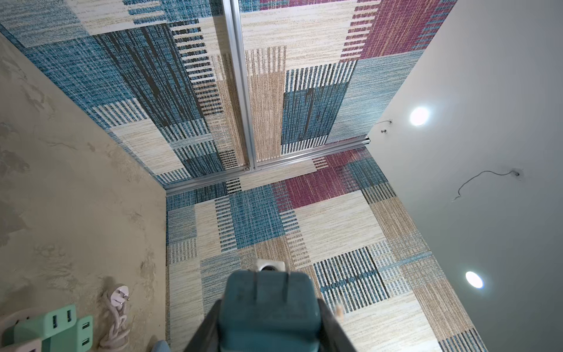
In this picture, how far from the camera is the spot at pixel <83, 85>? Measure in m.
0.416 metres
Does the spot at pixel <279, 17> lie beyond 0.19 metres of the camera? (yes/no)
yes
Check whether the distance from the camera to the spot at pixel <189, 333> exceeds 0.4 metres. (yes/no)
yes
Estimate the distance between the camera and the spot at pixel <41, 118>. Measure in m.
0.360 metres
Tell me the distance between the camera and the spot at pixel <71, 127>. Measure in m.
0.418 metres
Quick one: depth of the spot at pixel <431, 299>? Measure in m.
0.643 metres
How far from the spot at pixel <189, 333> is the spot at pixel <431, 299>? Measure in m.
0.789 metres
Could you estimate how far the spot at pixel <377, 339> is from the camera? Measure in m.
0.594 metres
